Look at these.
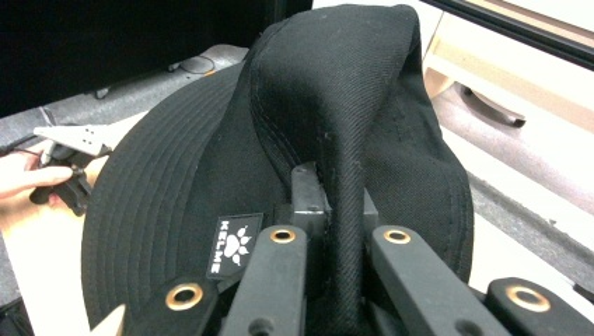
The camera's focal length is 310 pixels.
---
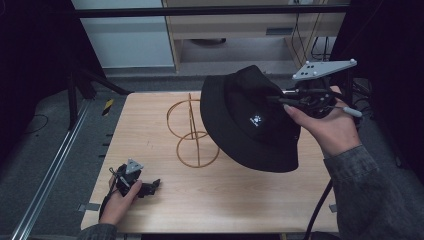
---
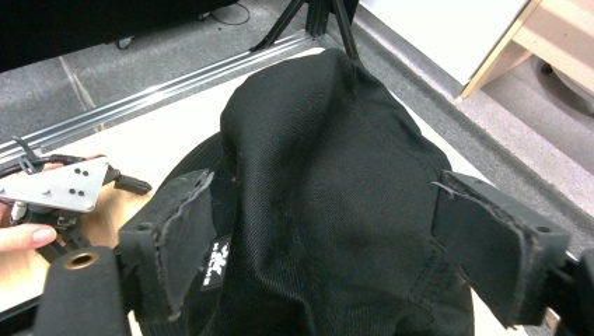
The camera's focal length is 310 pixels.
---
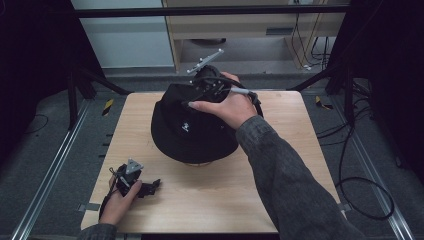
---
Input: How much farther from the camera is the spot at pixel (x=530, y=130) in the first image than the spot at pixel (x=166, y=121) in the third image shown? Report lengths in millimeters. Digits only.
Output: 1265
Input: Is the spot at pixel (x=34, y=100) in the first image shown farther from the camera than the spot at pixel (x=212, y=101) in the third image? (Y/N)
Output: Y
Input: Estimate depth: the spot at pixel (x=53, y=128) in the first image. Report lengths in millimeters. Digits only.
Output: 380
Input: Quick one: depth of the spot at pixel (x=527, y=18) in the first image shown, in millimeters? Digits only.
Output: 1052
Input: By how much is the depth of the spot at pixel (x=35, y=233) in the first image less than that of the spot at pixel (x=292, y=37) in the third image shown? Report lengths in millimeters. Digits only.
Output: 1163
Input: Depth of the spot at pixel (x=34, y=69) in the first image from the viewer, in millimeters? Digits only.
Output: 1237
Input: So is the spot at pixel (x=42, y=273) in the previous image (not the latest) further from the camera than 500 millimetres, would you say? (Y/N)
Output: N
